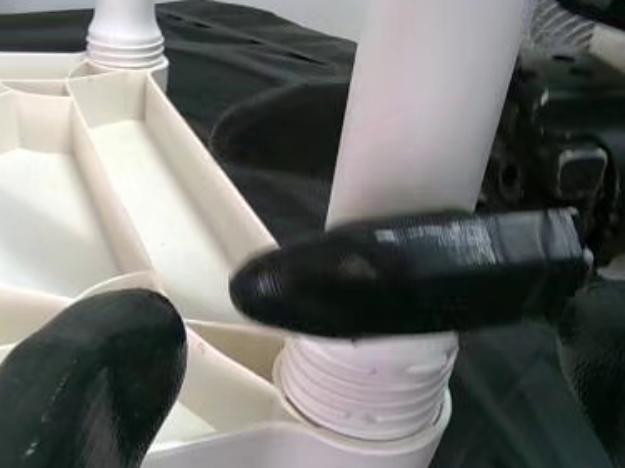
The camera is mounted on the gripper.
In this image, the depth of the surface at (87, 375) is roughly 0.071 meters.
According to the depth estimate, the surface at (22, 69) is 0.381 meters from the camera.
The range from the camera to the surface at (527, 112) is 0.148 meters.
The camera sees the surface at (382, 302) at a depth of 0.123 meters.
